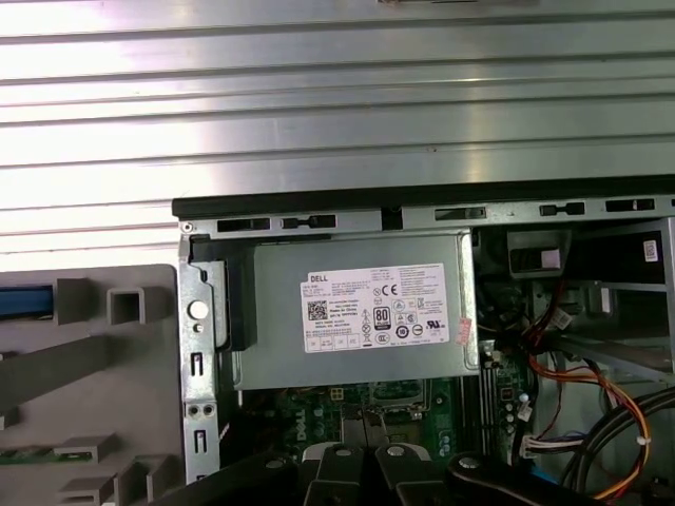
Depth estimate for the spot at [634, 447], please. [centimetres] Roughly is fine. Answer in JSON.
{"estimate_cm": 39}
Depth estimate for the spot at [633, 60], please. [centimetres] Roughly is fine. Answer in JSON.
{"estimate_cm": 39}
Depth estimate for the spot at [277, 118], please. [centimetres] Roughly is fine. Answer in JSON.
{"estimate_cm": 38}
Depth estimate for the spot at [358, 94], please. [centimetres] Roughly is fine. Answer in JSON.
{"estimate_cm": 39}
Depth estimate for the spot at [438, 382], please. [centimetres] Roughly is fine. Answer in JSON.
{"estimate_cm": 36}
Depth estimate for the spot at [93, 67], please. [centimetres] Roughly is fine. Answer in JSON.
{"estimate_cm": 38}
